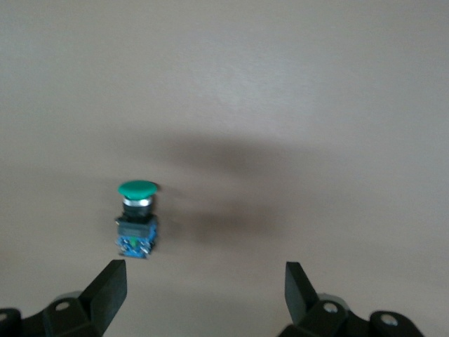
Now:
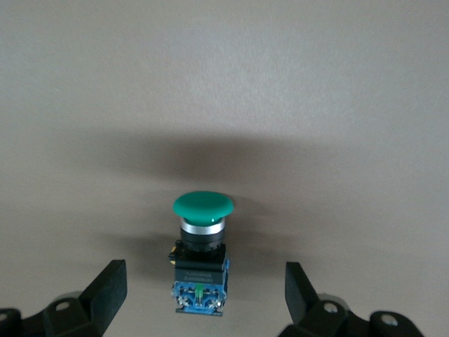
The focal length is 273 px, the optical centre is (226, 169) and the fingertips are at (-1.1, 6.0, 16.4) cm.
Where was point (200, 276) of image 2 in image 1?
[133, 233]
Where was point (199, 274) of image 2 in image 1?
[133, 231]
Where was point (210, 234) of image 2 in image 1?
[140, 206]
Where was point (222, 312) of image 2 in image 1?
[148, 257]
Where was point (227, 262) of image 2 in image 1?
[154, 225]
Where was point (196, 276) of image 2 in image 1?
[131, 232]
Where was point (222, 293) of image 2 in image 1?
[147, 244]
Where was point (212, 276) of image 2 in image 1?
[141, 233]
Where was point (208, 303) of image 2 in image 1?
[139, 250]
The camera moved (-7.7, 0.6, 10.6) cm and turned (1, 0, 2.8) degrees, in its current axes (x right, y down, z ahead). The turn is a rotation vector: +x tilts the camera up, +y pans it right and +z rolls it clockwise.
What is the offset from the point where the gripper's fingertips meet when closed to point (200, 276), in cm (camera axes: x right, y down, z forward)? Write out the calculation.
In image 1: (133, 233)
Lens distortion: small
With the camera's turn undone = (133, 233) rotated by (-1, 0, -2.8) degrees = (136, 243)
Shift in x = 136 − 200 = -64 px
Pixels from centre = 136 − 226 = -90 px
Depth = (focal length × move right − pixels from centre × move ahead) ÷ shift = (273 × (-7.7) − (-90) × 10.6) ÷ (-64) = (-2102.1 − (-954)) ÷ (-64) = -1148.1 ÷ (-64) = 17.9 cm
Right of the camera = (x − centre x) × depth ÷ focal length = (200 − 226) × 17.9 ÷ 273 = -1.7 cm
Down from the camera = (y − centre y) × depth ÷ focal length = (276 − 169) × 17.9 ÷ 273 = 7.0 cm
Offset = (right, down, depth) − fingertips = (-1.7, 7.0, 17.9) − (-1.1, 6.0, 16.4) = (-0.6, 1.0, 1.5) cm
Between the fingers? maybe
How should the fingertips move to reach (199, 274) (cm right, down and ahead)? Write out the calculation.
In image 1: (133, 231)
Lens distortion: small
With the camera's turn undone = (133, 231) rotated by (-1, 0, -2.8) degrees = (136, 241)
Shift in x = 136 − 199 = -63 px
Pixels from centre = 136 − 226 = -90 px
Depth = (focal length × move right − pixels from centre × move ahead) ÷ shift = (273 × (-7.7) − (-90) × 10.6) ÷ (-63) = (-2102.1 − (-954)) ÷ (-63) = -1148.1 ÷ (-63) = 18.2 cm
Right of the camera = (x − centre x) × depth ÷ focal length = (199 − 226) × 18.2 ÷ 273 = -1.8 cm
Down from the camera = (y − centre y) × depth ÷ focal length = (274 − 169) × 18.2 ÷ 273 = 7.0 cm
Offset = (right, down, depth) − fingertips = (-1.8, 7.0, 18.2) − (-1.1, 6.0, 16.4) = (-0.7, 1.0, 1.8) cm
Between the fingers? no
